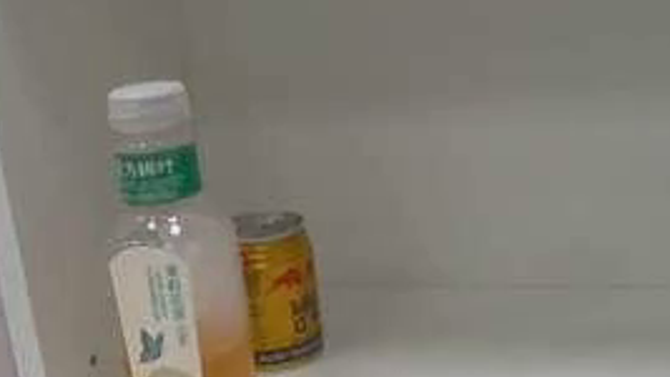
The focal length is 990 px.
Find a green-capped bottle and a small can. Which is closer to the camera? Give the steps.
Green-capped bottle: at (169, 302), depth ≈ 49.7 cm
Small can: at (277, 287), depth ≈ 61.5 cm
Depths: 49.7 < 61.5
Closer: green-capped bottle
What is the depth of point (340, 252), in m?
0.761
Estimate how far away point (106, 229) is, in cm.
62.9
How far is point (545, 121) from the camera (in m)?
0.697
